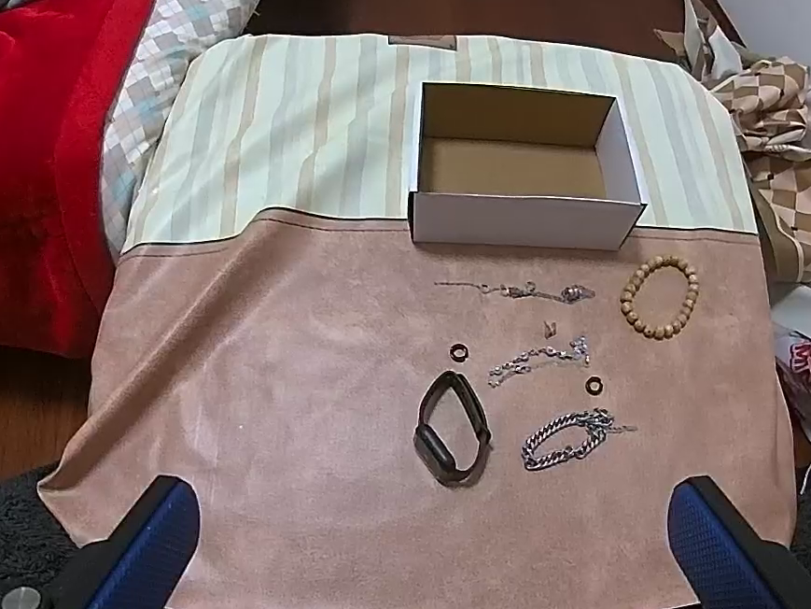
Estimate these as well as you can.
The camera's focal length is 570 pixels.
> Tell me the coordinates of the dark watch in the camera's frame of reference, where the axes are x forward, y right, z up, in centimetres.
(39.3, 1.0, -10.7)
